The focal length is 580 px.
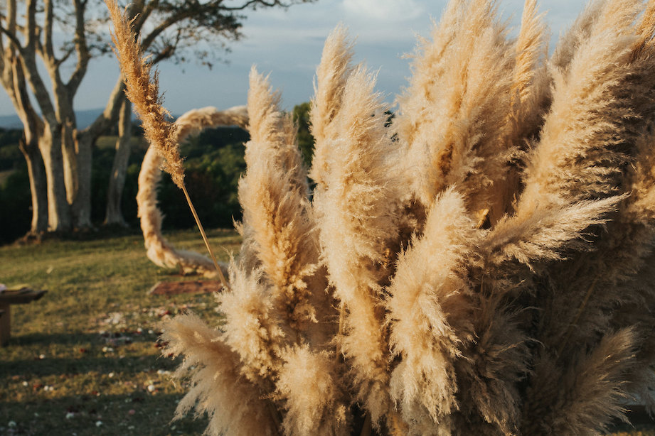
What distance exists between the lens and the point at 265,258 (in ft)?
2.72

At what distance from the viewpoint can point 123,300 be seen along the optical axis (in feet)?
23.7

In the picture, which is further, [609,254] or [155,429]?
[155,429]

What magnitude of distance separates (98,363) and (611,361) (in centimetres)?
515

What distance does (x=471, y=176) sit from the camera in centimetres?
77

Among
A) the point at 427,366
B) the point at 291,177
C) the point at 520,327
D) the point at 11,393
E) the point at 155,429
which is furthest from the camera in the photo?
the point at 11,393

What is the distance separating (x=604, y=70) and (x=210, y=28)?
13.8 m

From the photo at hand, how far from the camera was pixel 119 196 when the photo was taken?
13.6 meters

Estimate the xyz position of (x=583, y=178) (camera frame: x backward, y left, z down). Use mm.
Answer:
(-742, -333, -51)

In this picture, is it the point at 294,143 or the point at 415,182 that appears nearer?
the point at 415,182

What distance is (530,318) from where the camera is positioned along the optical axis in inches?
33.4

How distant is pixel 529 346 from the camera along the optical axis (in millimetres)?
862

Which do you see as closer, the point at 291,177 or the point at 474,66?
the point at 474,66

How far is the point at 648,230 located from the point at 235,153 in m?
14.7

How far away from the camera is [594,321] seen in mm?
800

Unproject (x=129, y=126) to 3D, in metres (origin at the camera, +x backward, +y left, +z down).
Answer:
(-13.79, 4.66, -2.16)

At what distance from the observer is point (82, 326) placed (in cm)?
629

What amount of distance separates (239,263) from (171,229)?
13.6m

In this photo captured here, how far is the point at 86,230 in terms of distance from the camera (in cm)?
1302

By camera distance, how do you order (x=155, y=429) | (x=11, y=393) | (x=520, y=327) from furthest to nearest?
1. (x=11, y=393)
2. (x=155, y=429)
3. (x=520, y=327)

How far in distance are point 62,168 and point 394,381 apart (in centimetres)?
1357

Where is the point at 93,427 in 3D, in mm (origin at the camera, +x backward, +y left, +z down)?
(-3964, 1557, 1399)

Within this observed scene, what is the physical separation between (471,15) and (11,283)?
921 cm
